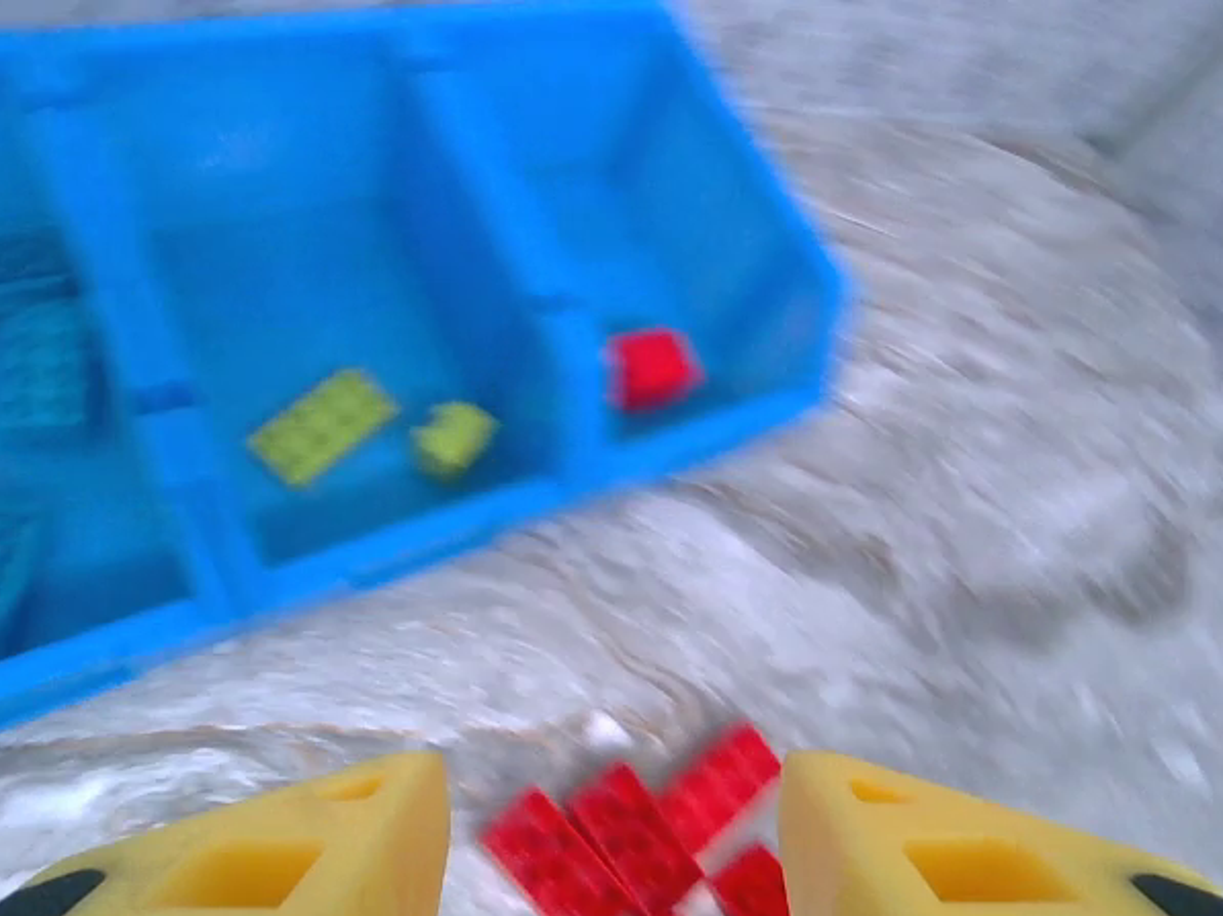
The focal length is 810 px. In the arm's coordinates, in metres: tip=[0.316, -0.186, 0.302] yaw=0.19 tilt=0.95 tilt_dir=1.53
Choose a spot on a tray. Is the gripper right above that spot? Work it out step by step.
Tray: at (795, 246)
Where the gripper would land: (412, 866)
Error right in the picture ≈ 0.151 m
Error up in the picture ≈ 0.281 m
Picture right, in the arm's axes = (cos(yaw), sin(yaw)) = (cos(0.19), sin(0.19)) = (0.982, 0.189)
Picture up, in the arm's axes = (-sin(yaw), cos(yaw)) = (-0.189, 0.982)
Move = error right × picture right + error up × picture up = 0.151 × (0.982, 0.189) + 0.281 × (-0.189, 0.982) = (0.095, 0.304) m
New position = tip + move = (0.316, -0.186) + (0.095, 0.304) = (0.411, 0.118) m
Length of the move = √(0.095² + 0.304²) = 0.318 m
Lined up (within 0.02 m)? 0.318 ≥ 0.02, so no
